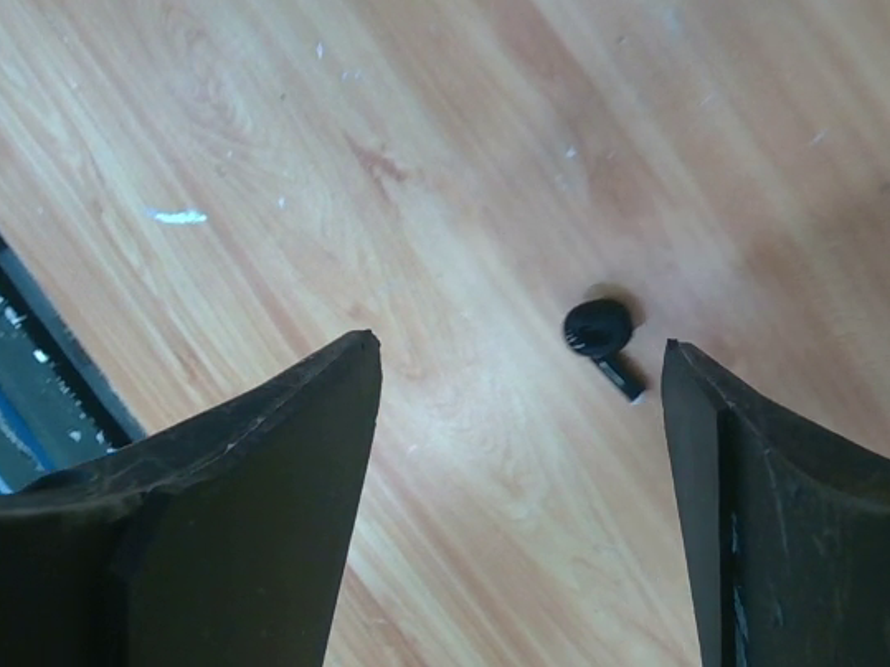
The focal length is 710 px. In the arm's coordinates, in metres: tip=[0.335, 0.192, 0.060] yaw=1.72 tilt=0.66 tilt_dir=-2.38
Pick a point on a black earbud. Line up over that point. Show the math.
Black earbud: pixel (598, 327)
Where the gripper would land: (597, 277)
Offset right in the image ~ 0.003 m
Offset up in the image ~ -0.012 m
Image right, in the arm's axes = (cos(yaw), sin(yaw)) = (cos(1.72), sin(1.72)) = (-0.149, 0.989)
Image up, in the arm's axes = (-sin(yaw), cos(yaw)) = (-0.989, -0.149)
Move = offset right * image right + offset up * image up = 0.003 * (-0.149, 0.989) + (-0.012) * (-0.989, -0.149) = (0.011, 0.005) m
Goal = tip + move = (0.335, 0.192) + (0.011, 0.005) = (0.346, 0.197) m
Distance to move = sqrt(0.011**2 + 0.005**2) = 0.012 m
Lined up before moving (within 0.02 m)? 0.012 < 0.02, so yes
